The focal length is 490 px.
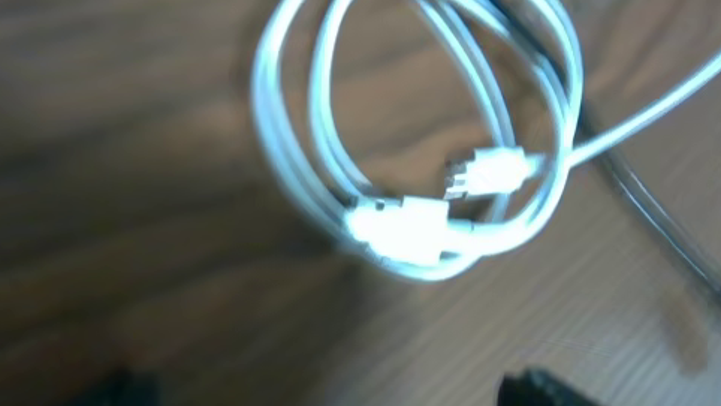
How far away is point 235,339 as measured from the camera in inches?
4.26

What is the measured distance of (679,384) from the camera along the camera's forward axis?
19.1 centimetres

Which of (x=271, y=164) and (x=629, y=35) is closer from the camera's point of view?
(x=271, y=164)

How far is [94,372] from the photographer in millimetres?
92

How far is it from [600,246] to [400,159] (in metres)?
0.092

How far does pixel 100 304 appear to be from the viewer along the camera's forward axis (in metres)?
0.096

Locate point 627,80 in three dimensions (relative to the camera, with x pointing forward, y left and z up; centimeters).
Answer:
(22.2, -11.6, 5.3)

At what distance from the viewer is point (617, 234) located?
192mm

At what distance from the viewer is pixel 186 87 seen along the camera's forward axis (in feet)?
0.382

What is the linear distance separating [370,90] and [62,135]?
0.272ft

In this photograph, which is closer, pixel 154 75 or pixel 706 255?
pixel 154 75

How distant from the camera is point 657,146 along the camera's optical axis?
0.729 feet

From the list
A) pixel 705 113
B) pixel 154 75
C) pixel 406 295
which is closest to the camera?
pixel 154 75

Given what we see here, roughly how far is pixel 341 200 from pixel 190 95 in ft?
0.153

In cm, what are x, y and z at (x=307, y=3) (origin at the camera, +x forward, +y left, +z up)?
(14.2, 1.6, 5.7)

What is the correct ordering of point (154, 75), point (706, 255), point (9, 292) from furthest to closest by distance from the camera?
point (706, 255), point (154, 75), point (9, 292)

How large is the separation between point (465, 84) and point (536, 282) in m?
0.070

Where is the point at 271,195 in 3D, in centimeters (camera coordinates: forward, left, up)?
(12.1, 2.3, 0.2)

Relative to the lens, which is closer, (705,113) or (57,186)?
(57,186)

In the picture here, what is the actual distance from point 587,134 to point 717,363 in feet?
0.364

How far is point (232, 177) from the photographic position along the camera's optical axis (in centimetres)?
11.7

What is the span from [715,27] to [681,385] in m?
0.203

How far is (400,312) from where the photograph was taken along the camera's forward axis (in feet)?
0.436
